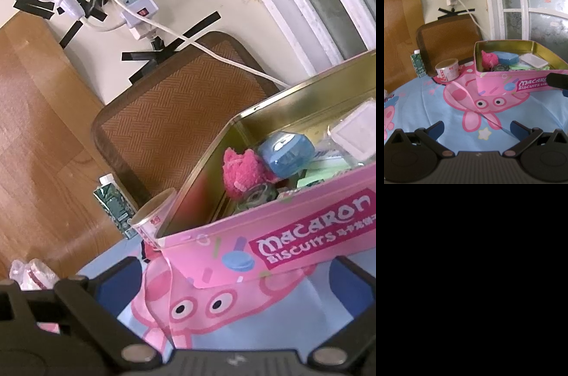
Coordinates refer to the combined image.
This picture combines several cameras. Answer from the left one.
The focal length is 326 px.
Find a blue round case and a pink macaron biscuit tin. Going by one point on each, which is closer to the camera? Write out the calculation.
Blue round case: pixel (285, 155), depth ≈ 33.5 cm
Pink macaron biscuit tin: pixel (329, 225), depth ≈ 22.7 cm
Comparison: 22.7 < 33.5
Closer: pink macaron biscuit tin
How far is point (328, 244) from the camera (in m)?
0.237
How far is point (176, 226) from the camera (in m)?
0.337
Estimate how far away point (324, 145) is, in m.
0.355
